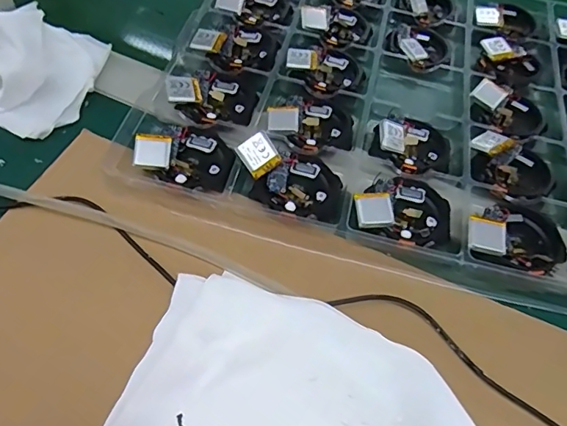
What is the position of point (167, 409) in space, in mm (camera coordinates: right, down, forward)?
(-54, 92, 225)

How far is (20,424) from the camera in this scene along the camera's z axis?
0.27 m

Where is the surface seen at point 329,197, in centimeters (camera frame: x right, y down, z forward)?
(2.9, -1.0, 30.3)

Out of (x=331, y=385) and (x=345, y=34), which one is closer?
(x=331, y=385)

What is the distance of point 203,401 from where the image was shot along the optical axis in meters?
0.23

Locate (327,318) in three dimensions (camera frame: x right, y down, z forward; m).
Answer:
(0.023, 0.056, 0.253)

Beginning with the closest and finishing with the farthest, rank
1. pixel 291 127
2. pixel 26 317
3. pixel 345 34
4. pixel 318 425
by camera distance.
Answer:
pixel 318 425 → pixel 26 317 → pixel 291 127 → pixel 345 34

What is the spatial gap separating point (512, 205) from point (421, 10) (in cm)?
20.7

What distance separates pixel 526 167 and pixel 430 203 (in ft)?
0.28

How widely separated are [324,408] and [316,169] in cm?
14.6

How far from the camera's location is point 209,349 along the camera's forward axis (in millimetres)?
238

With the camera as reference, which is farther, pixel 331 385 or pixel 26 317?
pixel 26 317

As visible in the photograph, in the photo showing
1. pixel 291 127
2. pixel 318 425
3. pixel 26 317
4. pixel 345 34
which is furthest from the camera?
pixel 345 34

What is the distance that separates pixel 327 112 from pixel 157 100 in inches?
4.66

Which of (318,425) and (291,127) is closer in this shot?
(318,425)

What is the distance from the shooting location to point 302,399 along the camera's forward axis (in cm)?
23.4

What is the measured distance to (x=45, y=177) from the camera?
30.1 cm

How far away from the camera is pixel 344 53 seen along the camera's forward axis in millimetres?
382

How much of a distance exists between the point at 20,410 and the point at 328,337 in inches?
7.18

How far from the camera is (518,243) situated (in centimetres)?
29.6

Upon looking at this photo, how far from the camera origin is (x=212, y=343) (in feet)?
0.79

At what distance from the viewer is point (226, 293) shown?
25.5cm

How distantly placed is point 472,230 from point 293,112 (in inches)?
5.43
